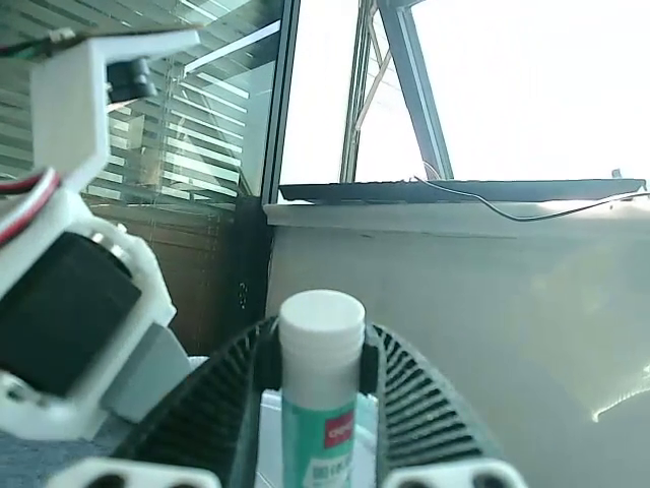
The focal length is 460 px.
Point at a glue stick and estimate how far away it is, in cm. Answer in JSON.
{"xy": [312, 365], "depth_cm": 11.1}
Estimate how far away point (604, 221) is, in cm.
37.0
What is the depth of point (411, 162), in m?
1.00
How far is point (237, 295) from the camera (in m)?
0.72
